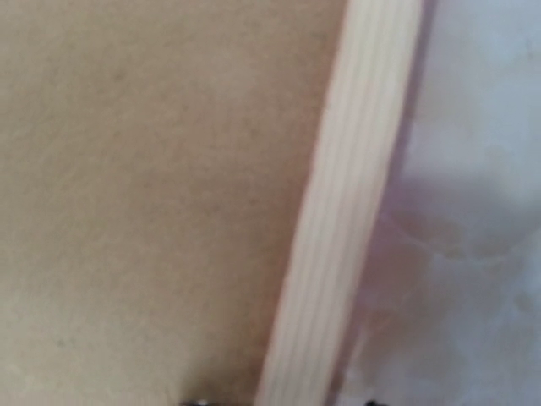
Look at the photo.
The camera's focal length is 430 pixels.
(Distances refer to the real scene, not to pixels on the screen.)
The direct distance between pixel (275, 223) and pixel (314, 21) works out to 4.4 centimeters.
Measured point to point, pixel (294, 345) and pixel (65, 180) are 6.6 centimeters apart.
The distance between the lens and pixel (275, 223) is 9.3 centimeters.
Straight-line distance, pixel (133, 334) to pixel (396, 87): 8.5 centimeters.
